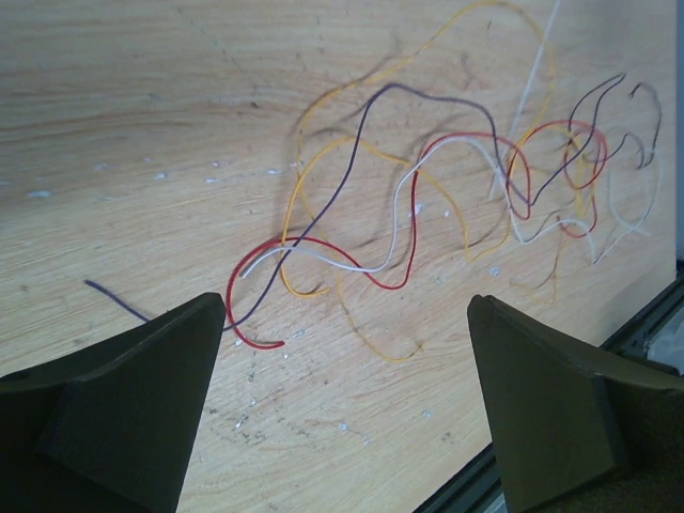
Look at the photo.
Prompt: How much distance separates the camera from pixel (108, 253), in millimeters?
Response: Around 204 mm

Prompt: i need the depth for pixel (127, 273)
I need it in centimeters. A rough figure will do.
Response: Around 21 cm

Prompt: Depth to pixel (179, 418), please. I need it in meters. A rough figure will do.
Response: Around 0.11 m

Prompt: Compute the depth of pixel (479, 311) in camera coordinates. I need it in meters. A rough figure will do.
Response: Around 0.14 m

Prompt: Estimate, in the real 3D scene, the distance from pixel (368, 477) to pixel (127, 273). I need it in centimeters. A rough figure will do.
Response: Around 23 cm

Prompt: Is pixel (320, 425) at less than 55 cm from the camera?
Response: Yes

